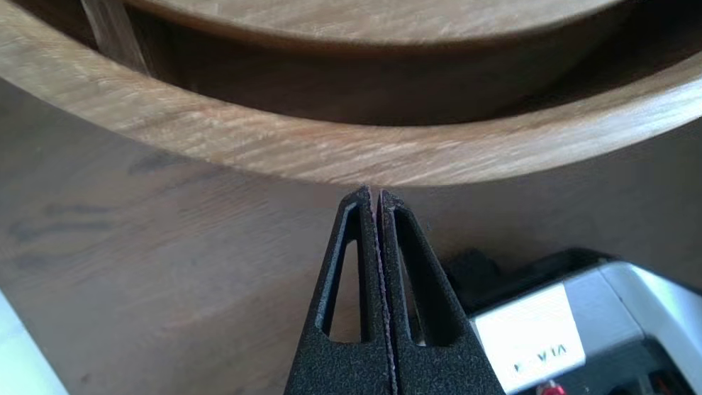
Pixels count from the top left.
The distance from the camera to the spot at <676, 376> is 0.519 m.
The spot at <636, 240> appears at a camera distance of 0.745 m.
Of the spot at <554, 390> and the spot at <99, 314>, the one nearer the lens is the spot at <554, 390>.
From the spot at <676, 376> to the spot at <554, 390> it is 0.150 m.
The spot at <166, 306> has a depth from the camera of 0.740 m.
